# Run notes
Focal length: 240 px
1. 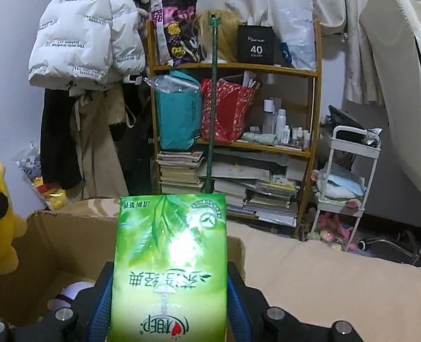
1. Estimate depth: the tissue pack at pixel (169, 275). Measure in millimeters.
92 millimeters
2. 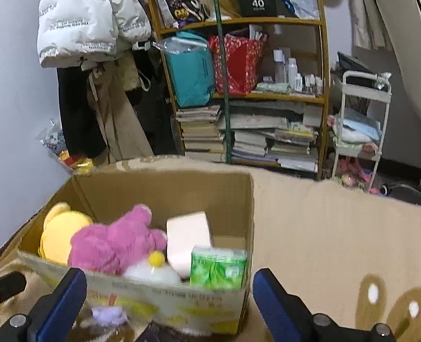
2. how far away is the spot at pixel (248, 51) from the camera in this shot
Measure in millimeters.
874 millimeters
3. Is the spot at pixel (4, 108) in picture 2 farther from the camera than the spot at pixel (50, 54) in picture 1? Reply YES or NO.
YES
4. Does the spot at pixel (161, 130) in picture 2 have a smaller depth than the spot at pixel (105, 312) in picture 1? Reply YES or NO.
NO
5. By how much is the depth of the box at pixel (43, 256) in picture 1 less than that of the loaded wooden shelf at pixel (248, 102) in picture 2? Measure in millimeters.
798 millimeters
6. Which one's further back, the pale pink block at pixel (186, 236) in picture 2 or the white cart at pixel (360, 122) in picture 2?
the white cart
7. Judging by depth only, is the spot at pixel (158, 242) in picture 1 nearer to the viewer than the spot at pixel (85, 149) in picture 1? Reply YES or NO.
YES
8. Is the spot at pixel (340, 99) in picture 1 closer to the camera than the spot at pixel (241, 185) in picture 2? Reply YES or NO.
NO
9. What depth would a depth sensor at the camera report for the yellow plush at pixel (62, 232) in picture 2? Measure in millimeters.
229 millimeters
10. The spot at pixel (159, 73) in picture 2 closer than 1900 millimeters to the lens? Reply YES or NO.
YES
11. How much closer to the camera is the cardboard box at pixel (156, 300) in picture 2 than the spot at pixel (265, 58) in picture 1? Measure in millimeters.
683 millimeters
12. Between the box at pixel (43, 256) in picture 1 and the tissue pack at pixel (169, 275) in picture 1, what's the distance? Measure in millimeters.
254 millimeters
